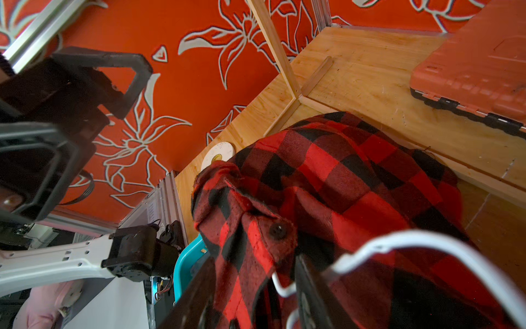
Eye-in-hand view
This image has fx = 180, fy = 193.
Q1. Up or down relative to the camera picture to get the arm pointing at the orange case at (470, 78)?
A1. Up

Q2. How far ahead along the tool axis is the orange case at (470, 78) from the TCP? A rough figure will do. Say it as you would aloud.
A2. Twenty-two centimetres

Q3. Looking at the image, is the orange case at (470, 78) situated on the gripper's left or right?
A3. Right

